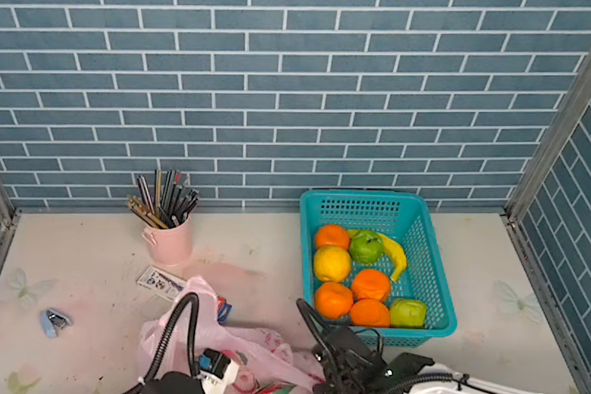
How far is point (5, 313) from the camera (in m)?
1.061
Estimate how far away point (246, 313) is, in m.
1.056
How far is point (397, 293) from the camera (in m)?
1.094
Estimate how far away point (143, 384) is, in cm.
58.3
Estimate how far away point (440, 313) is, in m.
0.959
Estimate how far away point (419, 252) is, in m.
1.080
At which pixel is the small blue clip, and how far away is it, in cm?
(52, 320), 102.3 cm
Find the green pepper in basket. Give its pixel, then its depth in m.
(367, 245), 1.097 m
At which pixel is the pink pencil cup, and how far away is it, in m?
(168, 247), 1.081 m
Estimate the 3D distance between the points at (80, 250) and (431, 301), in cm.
72.9
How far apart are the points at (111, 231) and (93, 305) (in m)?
0.209
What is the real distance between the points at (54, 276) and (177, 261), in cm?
25.5
